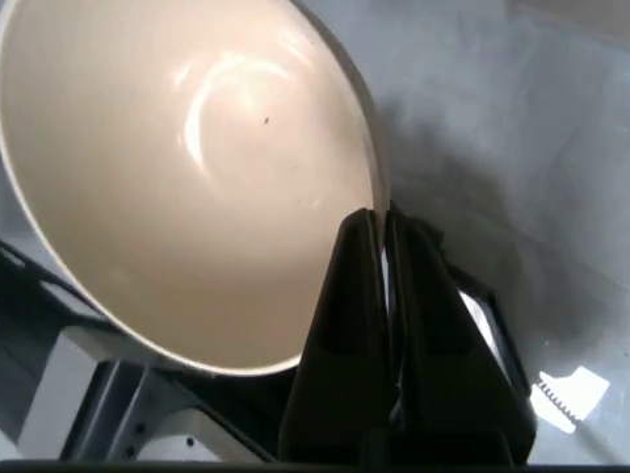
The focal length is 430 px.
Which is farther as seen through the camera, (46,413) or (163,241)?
(46,413)

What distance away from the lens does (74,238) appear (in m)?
0.196

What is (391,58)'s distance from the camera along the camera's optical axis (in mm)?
679

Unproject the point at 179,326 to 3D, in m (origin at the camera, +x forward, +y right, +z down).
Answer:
(0.200, -0.061, 0.041)

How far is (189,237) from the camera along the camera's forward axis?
0.218 meters

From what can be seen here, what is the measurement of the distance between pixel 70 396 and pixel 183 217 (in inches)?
9.89

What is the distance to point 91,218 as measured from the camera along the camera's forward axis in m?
0.202

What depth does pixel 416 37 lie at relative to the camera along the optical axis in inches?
25.77

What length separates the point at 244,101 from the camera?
0.649 ft

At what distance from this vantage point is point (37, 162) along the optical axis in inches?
7.33

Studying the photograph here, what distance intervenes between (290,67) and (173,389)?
30.3 cm

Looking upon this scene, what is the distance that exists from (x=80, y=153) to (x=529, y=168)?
58.9cm

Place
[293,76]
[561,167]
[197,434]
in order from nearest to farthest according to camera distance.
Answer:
[293,76], [197,434], [561,167]

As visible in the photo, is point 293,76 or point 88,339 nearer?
point 293,76

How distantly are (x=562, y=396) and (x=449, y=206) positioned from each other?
1.112ft

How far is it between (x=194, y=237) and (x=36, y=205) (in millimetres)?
66

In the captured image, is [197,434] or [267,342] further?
[197,434]

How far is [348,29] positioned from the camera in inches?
27.77

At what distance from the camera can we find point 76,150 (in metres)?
0.194

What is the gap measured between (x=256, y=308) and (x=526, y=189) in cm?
54.3

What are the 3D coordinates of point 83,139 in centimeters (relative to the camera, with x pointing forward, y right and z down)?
(19.4, -10.0, -4.2)

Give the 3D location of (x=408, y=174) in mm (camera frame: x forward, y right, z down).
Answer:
(696, 155, -102)

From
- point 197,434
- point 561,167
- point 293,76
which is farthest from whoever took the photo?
point 561,167
